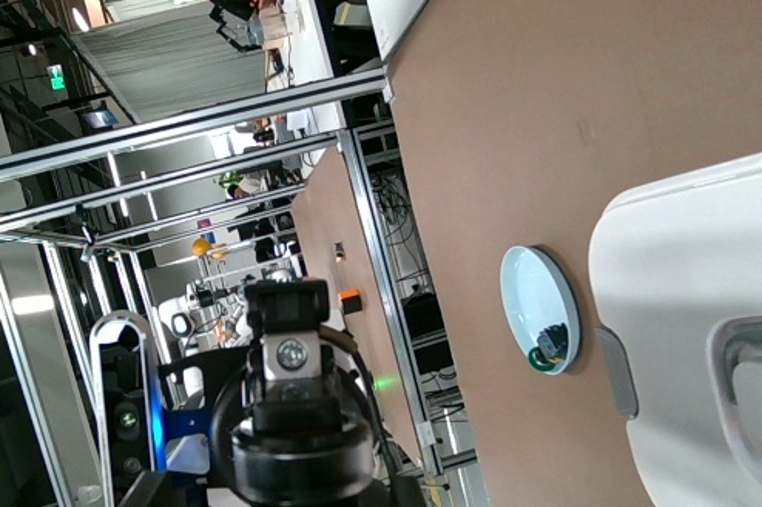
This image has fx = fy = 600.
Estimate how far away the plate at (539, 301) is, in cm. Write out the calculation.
True size ~ 17.6 cm
Edge pixels: (523, 247), (559, 373)
Apparent size = sqrt((559 - 523)**2 + (373 - 247)**2) = 131 px
Depth = focal length * true size / apparent size = 600 * 17.6 / 131 = 80.6 cm
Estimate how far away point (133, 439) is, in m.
0.296
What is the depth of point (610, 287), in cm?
38.8
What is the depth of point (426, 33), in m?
1.021
